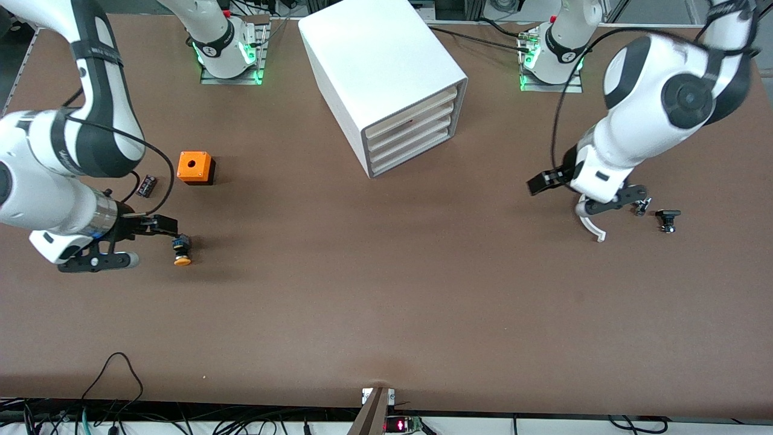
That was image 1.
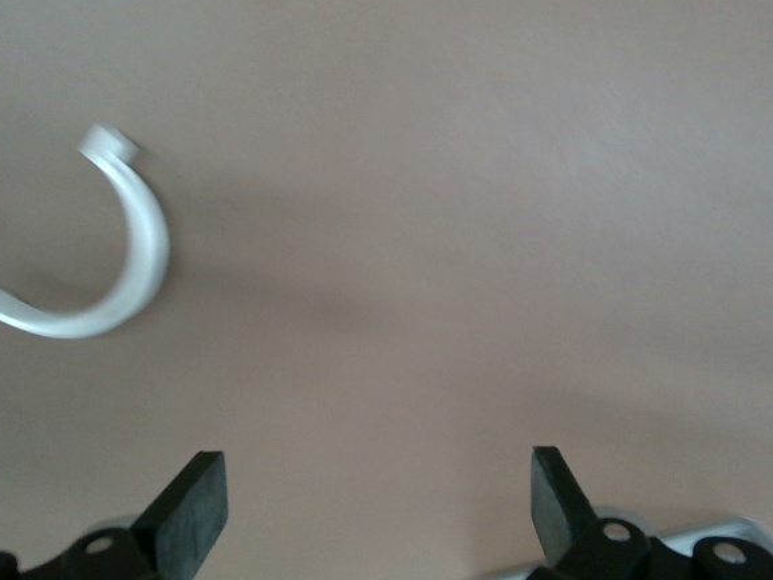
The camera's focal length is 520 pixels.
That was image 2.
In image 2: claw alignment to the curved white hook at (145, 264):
8.2 inches left, then 1.6 inches up
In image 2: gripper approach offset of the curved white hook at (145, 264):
10.2 inches
